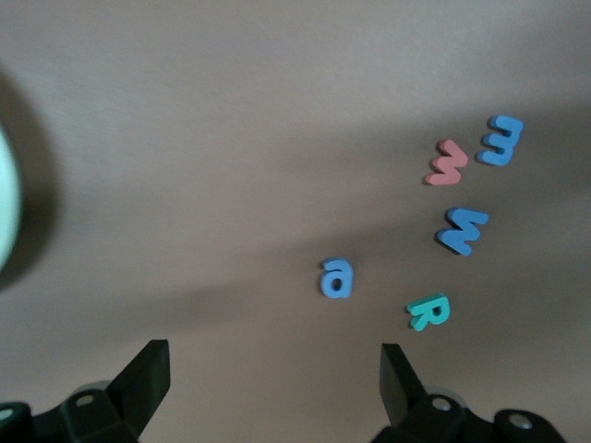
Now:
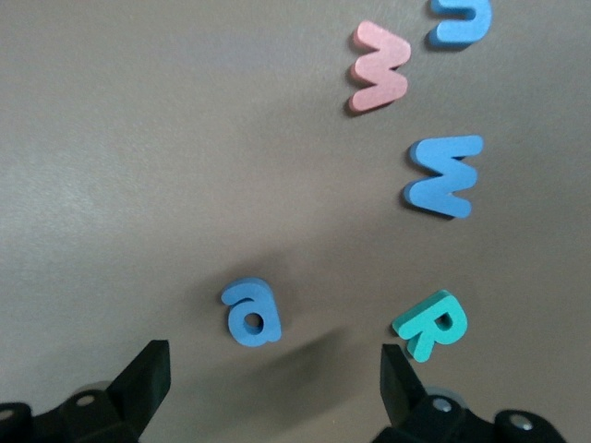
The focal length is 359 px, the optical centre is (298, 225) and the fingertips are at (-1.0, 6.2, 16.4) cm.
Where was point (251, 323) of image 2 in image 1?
[335, 284]
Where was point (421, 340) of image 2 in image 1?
[421, 318]
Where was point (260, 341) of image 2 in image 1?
[337, 296]
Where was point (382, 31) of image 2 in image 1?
[456, 146]
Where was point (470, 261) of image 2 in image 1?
[460, 280]
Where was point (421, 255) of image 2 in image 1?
[435, 270]
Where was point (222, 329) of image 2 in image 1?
[315, 283]
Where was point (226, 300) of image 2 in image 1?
[326, 267]
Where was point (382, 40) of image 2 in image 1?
[455, 151]
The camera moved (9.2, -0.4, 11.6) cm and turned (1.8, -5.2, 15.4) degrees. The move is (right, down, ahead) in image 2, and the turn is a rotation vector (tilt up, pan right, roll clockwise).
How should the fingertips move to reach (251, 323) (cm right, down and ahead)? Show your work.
Same point in image 1: (335, 284)
Lens distortion: small
With the camera's turn undone = (335, 284) rotated by (-1.8, 5.2, -15.4) degrees = (384, 280)
Shift in x = 384 - 251 = 133 px
Pixels from centre = 384 - 298 = 86 px
Depth = (focal length × move right - pixels from centre × move ahead) / shift = (359 × 9.2 - 86 × 11.6) / 133 = (3302.8 - 997.6) / 133 = 2305.2 / 133 = 17.3 cm
Right of the camera = (x - centre x) × depth / focal length = (251 - 298) × 17.3 / 359 = -2.3 cm
Down from the camera = (y - centre y) × depth / focal length = (323 - 225) × 17.3 / 359 = 4.7 cm
From the fingertips = (right, down, depth) - fingertips = (-2.3, 4.7, 17.3) - (-1.0, 6.2, 16.4) = (-1.3, -1.5, 0.9) cm
Is that point where the fingertips would close? maybe
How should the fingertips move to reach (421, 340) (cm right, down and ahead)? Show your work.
Same point in image 1: (421, 318)
Lens distortion: small
With the camera's turn undone = (421, 318) rotated by (-1.8, 5.2, -15.4) degrees = (483, 292)
Shift in x = 483 - 421 = 62 px
Pixels from centre = 483 - 298 = 185 px
Depth = (focal length × move right - pixels from centre × move ahead) / shift = (359 × 9.2 - 185 × 11.6) / 62 = (3302.8 - 2146) / 62 = 1156.8 / 62 = 18.7 cm
Right of the camera = (x - centre x) × depth / focal length = (421 - 298) × 18.7 / 359 = 6.4 cm
Down from the camera = (y - centre y) × depth / focal length = (340 - 225) × 18.7 / 359 = 6.0 cm
From the fingertips = (right, down, depth) - fingertips = (6.4, 6.0, 18.7) - (-1.0, 6.2, 16.4) = (7.4, -0.2, 2.3) cm
Is that point where the fingertips would close? no
